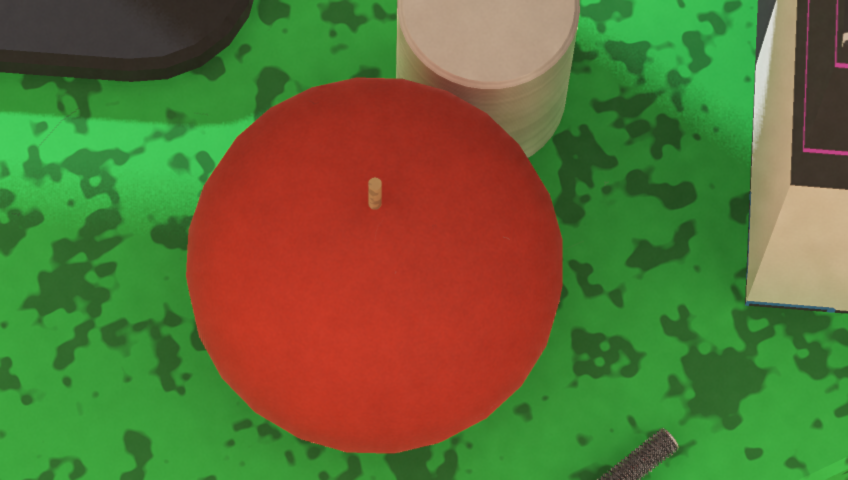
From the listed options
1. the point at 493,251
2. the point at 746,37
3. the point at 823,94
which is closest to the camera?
the point at 823,94

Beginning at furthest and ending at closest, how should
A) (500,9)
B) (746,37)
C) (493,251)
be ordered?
(746,37)
(500,9)
(493,251)

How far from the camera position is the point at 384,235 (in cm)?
53.6

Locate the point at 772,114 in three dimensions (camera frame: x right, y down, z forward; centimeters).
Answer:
(7.2, -2.6, 58.1)

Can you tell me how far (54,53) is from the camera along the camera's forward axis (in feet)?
2.013

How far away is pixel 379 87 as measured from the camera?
0.559 meters

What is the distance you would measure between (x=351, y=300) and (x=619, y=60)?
0.119 meters

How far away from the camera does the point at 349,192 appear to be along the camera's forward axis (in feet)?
1.769

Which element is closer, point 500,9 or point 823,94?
point 823,94

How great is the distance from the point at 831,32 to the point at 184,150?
0.174 meters

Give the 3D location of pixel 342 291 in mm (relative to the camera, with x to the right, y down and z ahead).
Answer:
(-15, 10, 535)

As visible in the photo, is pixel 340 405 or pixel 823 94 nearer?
pixel 823 94

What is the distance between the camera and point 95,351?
601mm

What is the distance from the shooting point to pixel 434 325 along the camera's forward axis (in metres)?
0.538

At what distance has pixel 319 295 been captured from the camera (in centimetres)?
53.6

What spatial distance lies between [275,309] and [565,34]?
0.287 ft

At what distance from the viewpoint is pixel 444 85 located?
1.895ft

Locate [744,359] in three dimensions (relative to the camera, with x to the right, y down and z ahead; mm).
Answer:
(68, 25, 602)

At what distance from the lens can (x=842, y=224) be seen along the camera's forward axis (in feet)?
1.826

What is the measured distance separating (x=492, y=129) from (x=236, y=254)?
5.7 centimetres

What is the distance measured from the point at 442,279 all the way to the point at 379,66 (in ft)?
0.326

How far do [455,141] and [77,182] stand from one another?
4.11 inches
